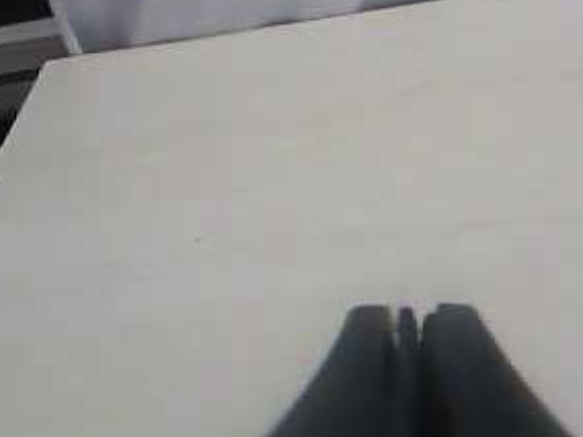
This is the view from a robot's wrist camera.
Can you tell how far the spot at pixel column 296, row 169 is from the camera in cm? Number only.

53.8

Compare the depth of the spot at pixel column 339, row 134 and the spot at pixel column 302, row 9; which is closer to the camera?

spot at pixel column 339, row 134

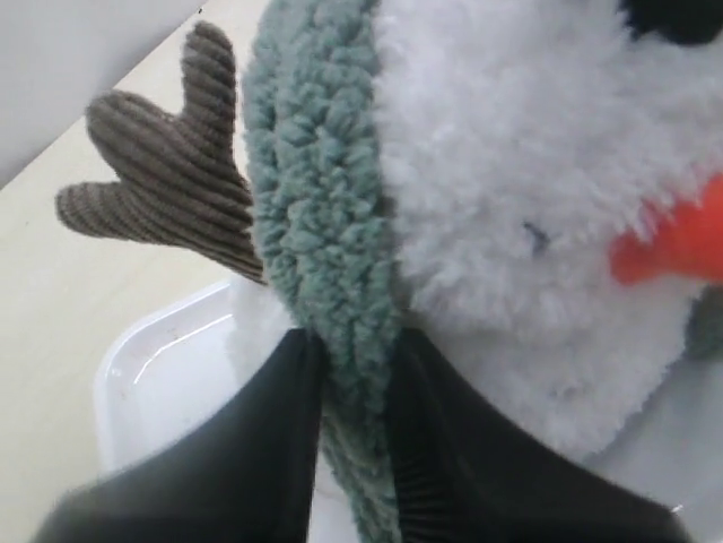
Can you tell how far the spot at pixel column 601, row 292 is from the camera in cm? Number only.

11.9

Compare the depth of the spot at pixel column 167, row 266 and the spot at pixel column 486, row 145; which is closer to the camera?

spot at pixel column 486, row 145

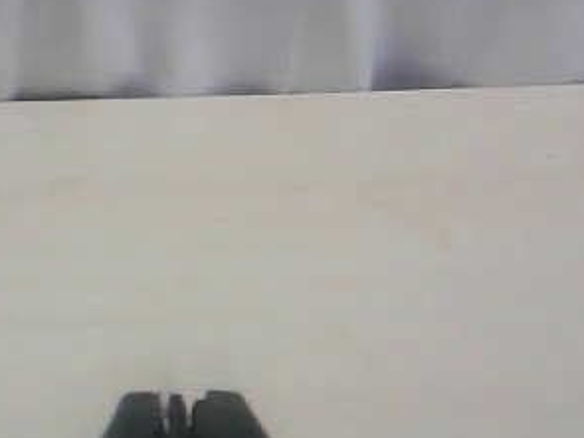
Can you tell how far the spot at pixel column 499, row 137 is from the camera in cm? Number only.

66.5

